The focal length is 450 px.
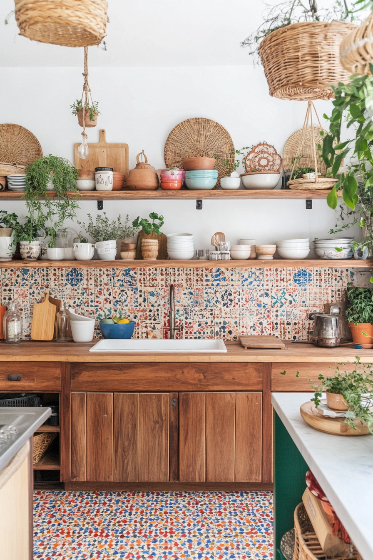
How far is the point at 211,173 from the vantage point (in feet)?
10.4

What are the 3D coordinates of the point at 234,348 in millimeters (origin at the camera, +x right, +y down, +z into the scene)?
(333, 474, 3096)

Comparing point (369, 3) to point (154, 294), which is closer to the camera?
point (369, 3)

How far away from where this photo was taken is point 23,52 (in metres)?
3.13

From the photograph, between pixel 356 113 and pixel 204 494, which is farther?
pixel 204 494

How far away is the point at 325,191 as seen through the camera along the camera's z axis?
10.1 feet

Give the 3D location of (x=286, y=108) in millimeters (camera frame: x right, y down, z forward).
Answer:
(762, -1300, 3400)

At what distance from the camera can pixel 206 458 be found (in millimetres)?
2873

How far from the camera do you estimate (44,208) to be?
3.41 metres

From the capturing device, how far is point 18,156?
3.45 m

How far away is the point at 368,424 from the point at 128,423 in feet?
6.31

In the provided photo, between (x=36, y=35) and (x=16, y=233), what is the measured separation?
6.83ft

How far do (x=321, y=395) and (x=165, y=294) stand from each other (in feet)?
6.67

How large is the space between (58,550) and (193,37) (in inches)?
124

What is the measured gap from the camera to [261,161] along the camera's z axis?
332 cm

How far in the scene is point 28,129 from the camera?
346 centimetres

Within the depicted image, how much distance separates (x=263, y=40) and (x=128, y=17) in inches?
53.9

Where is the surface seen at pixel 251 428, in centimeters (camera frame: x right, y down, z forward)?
(41, 95, 286)

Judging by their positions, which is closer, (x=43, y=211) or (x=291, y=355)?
(x=291, y=355)

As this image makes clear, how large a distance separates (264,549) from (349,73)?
7.53ft

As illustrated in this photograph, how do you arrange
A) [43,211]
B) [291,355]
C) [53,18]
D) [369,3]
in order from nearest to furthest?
[369,3], [53,18], [291,355], [43,211]

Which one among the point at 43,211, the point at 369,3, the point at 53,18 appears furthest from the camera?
the point at 43,211

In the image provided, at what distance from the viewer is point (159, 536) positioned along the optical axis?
97.8 inches
